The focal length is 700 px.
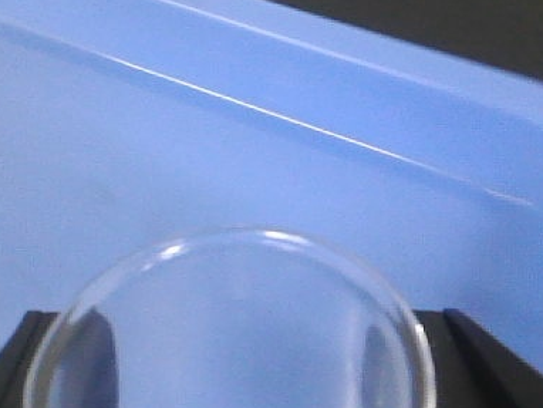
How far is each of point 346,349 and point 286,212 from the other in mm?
131

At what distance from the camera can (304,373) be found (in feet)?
0.319

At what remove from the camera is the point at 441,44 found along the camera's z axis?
284mm

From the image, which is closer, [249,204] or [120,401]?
[120,401]

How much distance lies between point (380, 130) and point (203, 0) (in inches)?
3.07

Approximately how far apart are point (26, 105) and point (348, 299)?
0.187m

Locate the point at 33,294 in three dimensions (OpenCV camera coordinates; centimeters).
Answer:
(-7.6, 2.9, 22.4)

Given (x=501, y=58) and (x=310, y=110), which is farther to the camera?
(x=501, y=58)

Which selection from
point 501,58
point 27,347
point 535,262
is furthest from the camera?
point 501,58

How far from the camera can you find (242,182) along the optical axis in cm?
24.6

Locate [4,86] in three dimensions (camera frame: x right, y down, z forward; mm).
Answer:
(-101, -45, 262)

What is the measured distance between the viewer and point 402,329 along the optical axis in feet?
0.336

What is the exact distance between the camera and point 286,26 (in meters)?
0.243

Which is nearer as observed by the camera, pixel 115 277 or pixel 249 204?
pixel 115 277

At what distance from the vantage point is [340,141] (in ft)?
0.826

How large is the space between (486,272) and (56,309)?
0.447ft

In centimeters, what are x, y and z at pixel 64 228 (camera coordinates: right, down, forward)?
(-7.0, 0.8, 23.5)

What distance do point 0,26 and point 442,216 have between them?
18.5cm

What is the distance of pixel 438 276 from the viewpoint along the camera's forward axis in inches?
9.26

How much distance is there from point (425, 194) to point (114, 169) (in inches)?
4.31

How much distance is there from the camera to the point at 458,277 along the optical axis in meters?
0.235

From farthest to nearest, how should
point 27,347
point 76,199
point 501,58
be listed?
point 501,58
point 76,199
point 27,347

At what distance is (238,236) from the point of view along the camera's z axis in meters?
0.120
